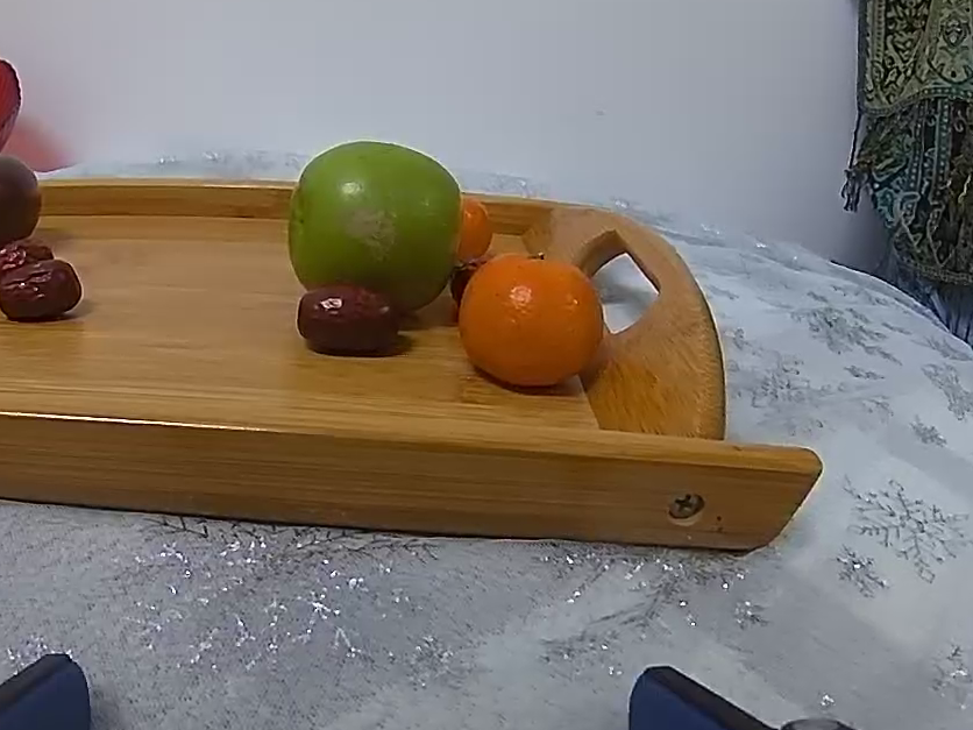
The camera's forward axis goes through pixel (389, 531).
Operator: What are the camera-frame x, y, z coordinates of the green apple, in inches? The axes are x right, y down, z forward.
Robot: (0.1, -3.0, 10.0)
